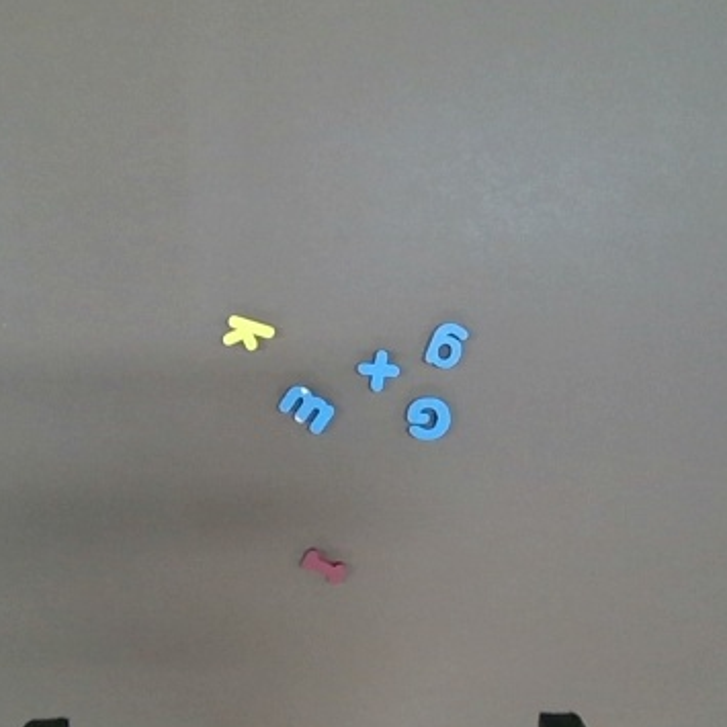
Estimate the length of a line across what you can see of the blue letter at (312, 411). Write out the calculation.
Actual span: about 3.7 cm
Edge pixels: (287, 393), (328, 423)
Span in pixels = sqrt((328 - 287)^2 + (423 - 393)^2) = 51 px
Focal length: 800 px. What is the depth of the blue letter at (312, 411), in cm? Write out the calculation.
Depth = focal length * actual span / span in pixels = 800 * 3.7 / 51 = 58.0 cm
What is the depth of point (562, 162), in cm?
54.3
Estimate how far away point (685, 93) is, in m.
0.53
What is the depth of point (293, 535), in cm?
60.4
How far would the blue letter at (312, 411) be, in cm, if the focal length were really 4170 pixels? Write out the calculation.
Depth = focal length * actual span / span in pixels = 4170 * 3.7 / 51 = 302.5 cm
